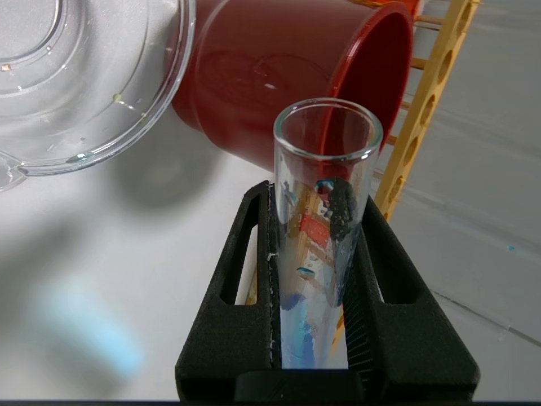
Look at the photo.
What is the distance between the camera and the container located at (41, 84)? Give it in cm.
13.0 centimetres.
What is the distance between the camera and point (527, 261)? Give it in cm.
40.2 centimetres.
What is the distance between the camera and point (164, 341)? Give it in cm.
26.2 centimetres.
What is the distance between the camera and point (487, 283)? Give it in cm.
42.5 centimetres.
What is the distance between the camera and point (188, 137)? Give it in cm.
20.1 centimetres.
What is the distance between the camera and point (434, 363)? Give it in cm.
7.2 centimetres.
